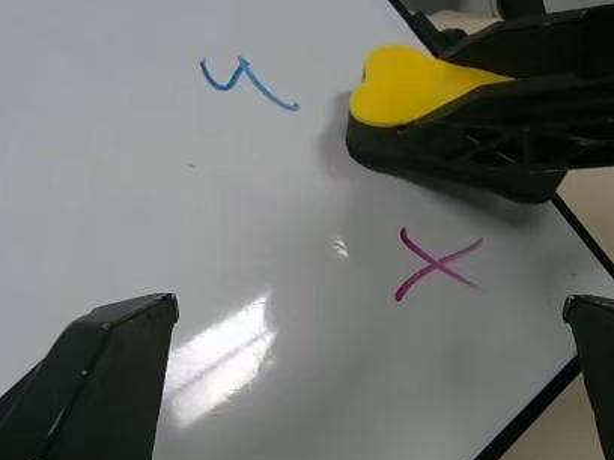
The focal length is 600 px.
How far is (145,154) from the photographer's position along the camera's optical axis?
170 mm

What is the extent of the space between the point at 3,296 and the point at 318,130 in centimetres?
10.6

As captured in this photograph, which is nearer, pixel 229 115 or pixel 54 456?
pixel 54 456

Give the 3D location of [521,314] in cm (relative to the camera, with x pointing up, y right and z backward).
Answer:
(-2.7, 6.9, -18.5)

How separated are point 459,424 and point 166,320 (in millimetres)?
94

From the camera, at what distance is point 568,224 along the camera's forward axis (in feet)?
0.698

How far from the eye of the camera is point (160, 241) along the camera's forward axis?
15.8 centimetres

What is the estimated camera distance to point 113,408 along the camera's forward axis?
0.073 metres

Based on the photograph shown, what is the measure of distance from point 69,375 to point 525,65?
0.525 ft

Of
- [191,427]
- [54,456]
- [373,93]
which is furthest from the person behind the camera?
[373,93]

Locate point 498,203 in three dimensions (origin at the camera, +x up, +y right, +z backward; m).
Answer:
(0.009, 0.067, -0.205)

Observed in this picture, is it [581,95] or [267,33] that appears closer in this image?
[581,95]

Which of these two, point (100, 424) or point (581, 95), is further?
point (581, 95)

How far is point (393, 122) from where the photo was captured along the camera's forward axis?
0.567 feet

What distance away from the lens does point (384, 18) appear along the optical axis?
23.2 centimetres

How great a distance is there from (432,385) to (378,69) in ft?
0.317

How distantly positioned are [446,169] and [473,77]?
30 mm

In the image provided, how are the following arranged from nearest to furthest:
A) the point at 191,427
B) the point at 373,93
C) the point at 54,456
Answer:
the point at 54,456 → the point at 191,427 → the point at 373,93

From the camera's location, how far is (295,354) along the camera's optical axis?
0.504ft

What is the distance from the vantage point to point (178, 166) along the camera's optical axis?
172 mm

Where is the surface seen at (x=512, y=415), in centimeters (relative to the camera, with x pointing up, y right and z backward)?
(-5.3, 5.9, -16.4)

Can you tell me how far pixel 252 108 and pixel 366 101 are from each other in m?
0.037

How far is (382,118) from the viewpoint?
0.174m
